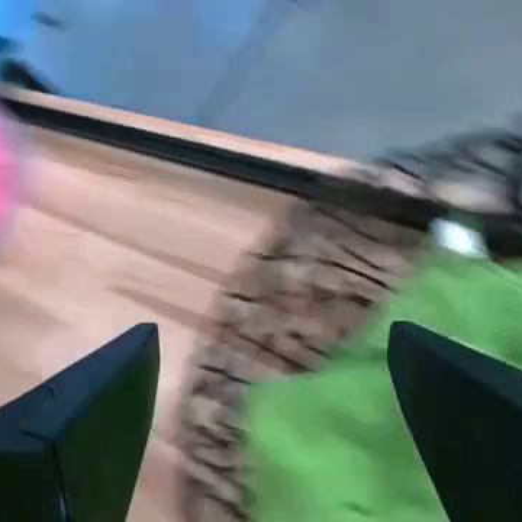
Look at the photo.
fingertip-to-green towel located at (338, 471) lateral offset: 1.4 in to the right
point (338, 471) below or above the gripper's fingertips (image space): below
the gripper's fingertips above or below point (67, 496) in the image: above
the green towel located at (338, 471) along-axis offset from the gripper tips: 2.8 in
